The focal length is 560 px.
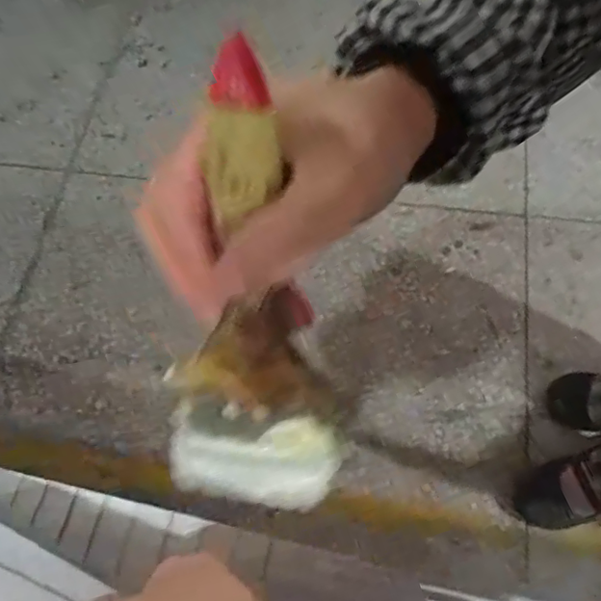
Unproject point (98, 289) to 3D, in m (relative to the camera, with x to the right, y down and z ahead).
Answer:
(-0.399, -0.022, 1.102)

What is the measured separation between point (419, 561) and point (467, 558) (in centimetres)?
7.7

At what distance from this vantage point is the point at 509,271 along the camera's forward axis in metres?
1.09

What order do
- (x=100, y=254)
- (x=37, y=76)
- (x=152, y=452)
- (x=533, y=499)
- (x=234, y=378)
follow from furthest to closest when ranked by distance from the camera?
(x=37, y=76) > (x=100, y=254) > (x=152, y=452) > (x=533, y=499) > (x=234, y=378)

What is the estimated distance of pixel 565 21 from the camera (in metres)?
0.25

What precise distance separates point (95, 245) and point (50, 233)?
0.10m

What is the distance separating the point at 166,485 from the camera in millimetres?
1004

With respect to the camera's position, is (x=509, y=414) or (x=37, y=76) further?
(x=37, y=76)

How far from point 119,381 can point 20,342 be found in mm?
214

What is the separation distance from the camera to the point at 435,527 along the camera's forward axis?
90.6 cm

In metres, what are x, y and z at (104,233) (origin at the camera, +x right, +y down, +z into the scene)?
(-0.401, -0.137, 1.139)

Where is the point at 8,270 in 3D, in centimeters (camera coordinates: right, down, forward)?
(-58.8, -6.1, 112.1)

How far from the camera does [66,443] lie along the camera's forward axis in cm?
99.2

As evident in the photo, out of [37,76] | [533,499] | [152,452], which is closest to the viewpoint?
[533,499]

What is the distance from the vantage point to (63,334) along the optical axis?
3.513 feet

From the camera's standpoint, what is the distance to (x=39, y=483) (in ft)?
0.93

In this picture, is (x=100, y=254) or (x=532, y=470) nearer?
(x=532, y=470)

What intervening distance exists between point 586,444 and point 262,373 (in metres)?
0.89

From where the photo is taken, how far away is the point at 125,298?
3.616 feet

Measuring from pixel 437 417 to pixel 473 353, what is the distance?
0.456 feet

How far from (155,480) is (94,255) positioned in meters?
0.45

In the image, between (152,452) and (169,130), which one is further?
(169,130)

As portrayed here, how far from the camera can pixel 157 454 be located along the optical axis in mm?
1010
